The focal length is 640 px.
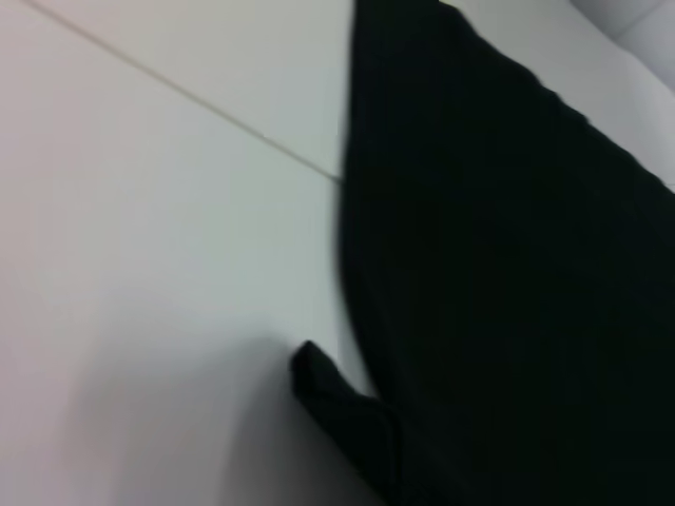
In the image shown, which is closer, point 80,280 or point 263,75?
point 80,280

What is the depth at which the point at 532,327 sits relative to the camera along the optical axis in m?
0.398

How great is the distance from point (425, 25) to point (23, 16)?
32.4cm

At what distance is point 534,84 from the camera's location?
1.943ft

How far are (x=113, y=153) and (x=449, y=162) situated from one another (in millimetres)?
238

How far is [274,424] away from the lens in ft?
0.833

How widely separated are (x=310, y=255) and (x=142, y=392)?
0.369 feet

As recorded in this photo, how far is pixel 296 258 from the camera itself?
304 millimetres

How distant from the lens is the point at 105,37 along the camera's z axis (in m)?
0.297

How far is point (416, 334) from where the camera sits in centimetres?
32.8

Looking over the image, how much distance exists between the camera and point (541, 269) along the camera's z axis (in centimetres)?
44.0

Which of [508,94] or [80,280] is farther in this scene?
[508,94]

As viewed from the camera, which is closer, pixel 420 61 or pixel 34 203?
pixel 34 203

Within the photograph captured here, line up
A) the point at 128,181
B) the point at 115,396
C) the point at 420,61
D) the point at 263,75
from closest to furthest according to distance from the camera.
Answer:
the point at 115,396 < the point at 128,181 < the point at 263,75 < the point at 420,61

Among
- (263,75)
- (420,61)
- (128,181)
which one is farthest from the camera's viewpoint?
(420,61)

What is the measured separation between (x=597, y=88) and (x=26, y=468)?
0.703 metres

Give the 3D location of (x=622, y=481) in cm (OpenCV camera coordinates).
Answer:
(17.0, 13.1, 37.8)

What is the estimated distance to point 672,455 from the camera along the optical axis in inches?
16.75

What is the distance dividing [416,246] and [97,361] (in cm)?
19.8

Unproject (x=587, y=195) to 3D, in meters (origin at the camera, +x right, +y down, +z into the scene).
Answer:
(0.218, -0.052, 0.548)

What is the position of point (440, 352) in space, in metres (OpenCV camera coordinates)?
(0.057, 0.050, 0.333)

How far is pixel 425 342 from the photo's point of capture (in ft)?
1.081

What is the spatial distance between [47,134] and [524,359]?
276 millimetres
